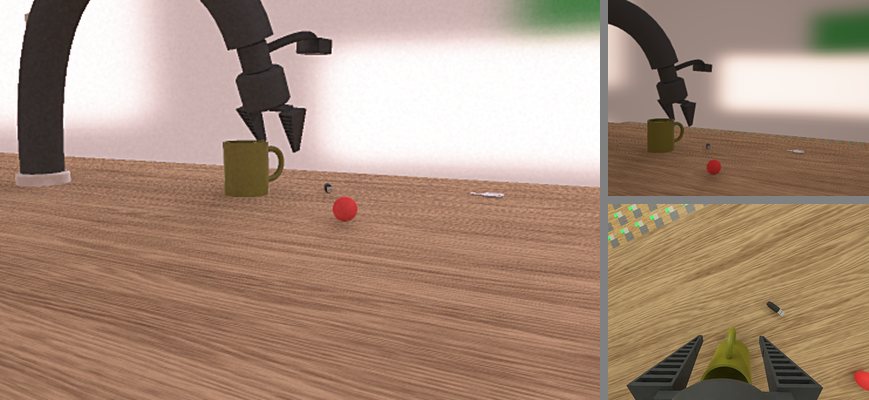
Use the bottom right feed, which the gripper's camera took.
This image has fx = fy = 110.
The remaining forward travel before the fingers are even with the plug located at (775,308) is 6.0 centimetres.
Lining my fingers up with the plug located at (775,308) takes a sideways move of 7.7 centimetres right.
